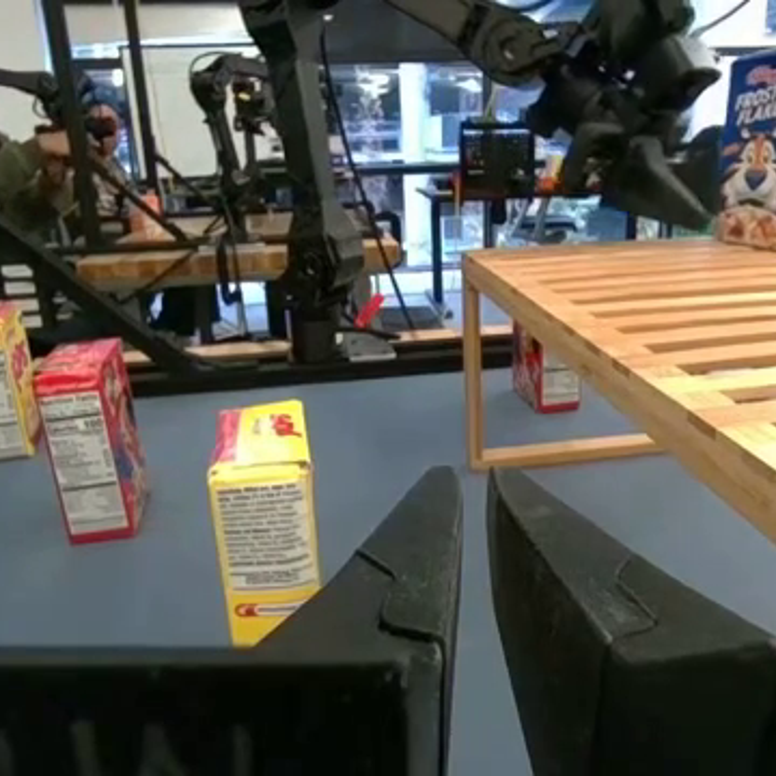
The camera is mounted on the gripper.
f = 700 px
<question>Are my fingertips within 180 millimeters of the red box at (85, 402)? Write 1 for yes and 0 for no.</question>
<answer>0</answer>
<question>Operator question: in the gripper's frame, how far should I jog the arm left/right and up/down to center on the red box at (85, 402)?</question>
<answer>left 218 millimeters, then down 104 millimeters</answer>
